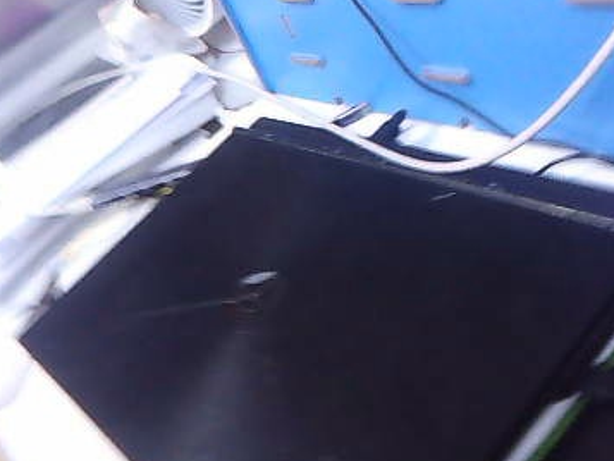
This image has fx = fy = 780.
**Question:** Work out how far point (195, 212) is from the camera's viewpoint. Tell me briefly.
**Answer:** Point (195, 212) lies at roughly 58.3 centimeters from the camera.

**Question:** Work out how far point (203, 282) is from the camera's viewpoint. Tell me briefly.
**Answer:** Point (203, 282) lies at roughly 51.1 centimeters from the camera.

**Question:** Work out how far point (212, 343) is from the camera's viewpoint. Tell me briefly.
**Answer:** Point (212, 343) lies at roughly 46.4 centimeters from the camera.

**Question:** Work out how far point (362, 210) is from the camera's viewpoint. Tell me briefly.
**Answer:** Point (362, 210) lies at roughly 49.3 centimeters from the camera.

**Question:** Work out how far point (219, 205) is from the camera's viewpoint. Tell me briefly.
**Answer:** Point (219, 205) lies at roughly 57.4 centimeters from the camera.

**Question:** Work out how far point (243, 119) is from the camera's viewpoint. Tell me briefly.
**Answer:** Point (243, 119) lies at roughly 73.9 centimeters from the camera.

